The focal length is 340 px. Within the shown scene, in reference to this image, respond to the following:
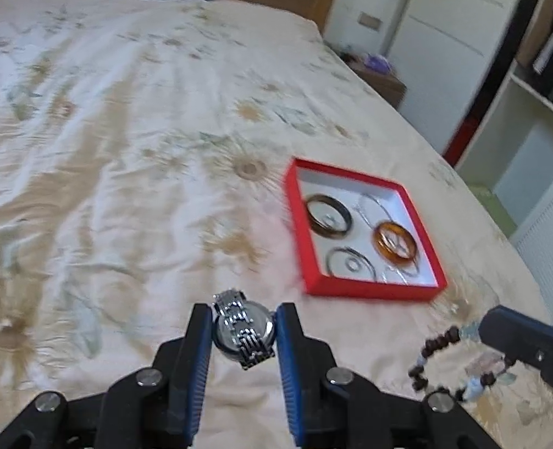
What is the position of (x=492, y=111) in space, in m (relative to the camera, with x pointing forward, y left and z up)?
(1.378, -1.097, 0.556)

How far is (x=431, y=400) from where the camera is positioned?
0.223 feet

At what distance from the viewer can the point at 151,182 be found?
42.5 centimetres

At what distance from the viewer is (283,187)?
48.7cm

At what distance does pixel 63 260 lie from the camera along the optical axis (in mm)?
301

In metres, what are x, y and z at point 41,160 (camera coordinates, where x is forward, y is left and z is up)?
(0.356, 0.302, 0.084)

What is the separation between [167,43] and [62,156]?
647 mm

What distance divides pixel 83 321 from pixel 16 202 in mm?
168

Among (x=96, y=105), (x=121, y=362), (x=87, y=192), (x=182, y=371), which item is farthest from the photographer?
(x=96, y=105)

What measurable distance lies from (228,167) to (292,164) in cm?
9.4

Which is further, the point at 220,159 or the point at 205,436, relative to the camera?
the point at 220,159

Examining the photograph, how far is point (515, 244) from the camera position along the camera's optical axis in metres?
1.22

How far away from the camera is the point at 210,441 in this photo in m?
0.22

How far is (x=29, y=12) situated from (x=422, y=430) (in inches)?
60.25

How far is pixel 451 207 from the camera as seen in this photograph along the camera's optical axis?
1.964ft

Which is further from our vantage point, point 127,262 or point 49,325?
point 127,262

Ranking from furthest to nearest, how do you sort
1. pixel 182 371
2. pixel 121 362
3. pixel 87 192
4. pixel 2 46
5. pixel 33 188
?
1. pixel 2 46
2. pixel 87 192
3. pixel 33 188
4. pixel 121 362
5. pixel 182 371

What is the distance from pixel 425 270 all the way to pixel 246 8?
135.3cm

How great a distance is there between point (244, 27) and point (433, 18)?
117.4cm

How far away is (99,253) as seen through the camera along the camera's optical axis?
0.32 metres

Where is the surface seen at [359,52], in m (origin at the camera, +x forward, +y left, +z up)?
(1.984, -0.567, 1.129)

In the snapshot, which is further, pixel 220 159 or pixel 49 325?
pixel 220 159

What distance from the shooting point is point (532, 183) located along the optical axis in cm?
154.8
